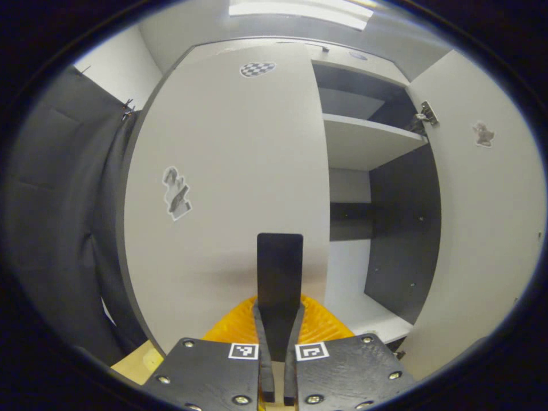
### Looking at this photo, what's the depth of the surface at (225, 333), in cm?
6.4 cm

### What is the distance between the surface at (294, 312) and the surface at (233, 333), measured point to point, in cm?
3.8 cm

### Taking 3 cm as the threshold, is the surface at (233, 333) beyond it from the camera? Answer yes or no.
yes

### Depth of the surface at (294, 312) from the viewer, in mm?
86 mm

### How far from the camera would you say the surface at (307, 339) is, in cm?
5.7 cm

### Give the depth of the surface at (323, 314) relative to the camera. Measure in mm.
79 mm

